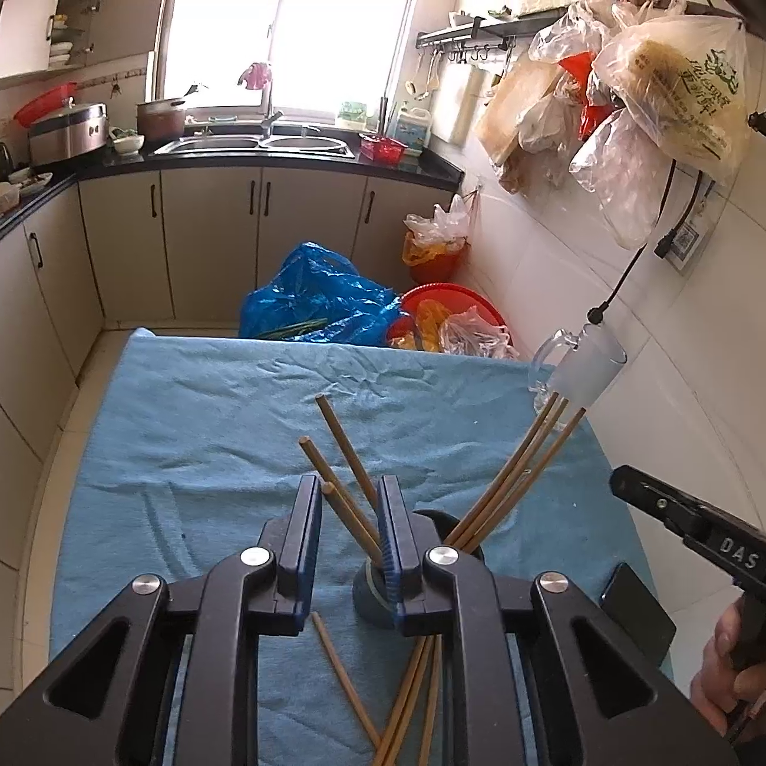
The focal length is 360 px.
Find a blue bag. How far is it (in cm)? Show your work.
Pixel: (318, 299)
Edges: (259, 289), (398, 297)
Size in the image = √((398 - 259)² + (297 - 289)²) = 139 px
True size ≈ 28.9 cm
Depth = focal length · true size / size in the image = 360 · 28.9 / 139 = 74.8 cm
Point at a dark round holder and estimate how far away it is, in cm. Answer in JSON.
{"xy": [367, 581], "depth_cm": 23.2}
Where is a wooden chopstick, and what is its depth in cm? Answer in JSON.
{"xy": [318, 623], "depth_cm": 26.1}
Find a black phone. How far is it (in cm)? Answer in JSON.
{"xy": [626, 599], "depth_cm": 29.4}
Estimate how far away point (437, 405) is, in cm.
46.5
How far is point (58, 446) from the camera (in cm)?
98.7
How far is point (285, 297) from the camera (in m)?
0.767
